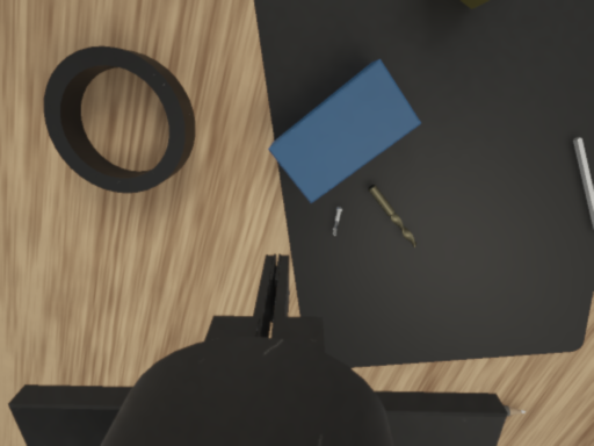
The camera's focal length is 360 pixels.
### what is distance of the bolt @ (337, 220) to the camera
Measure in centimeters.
Roughly 28.7 centimeters.

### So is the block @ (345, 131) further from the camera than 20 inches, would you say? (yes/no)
No.

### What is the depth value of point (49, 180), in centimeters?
I'd say 28.9 centimeters.

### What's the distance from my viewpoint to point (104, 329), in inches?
I'd say 13.4 inches.

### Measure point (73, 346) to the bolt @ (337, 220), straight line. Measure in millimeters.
Best guess: 287 millimeters.

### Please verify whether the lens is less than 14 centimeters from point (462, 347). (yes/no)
No.

